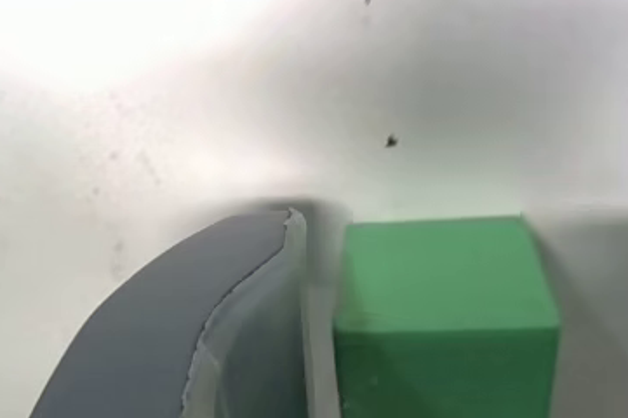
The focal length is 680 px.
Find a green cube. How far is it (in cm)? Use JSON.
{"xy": [446, 328], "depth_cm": 11.6}
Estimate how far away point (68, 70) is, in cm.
14.0
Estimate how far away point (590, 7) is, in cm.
12.3
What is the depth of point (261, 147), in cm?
14.5
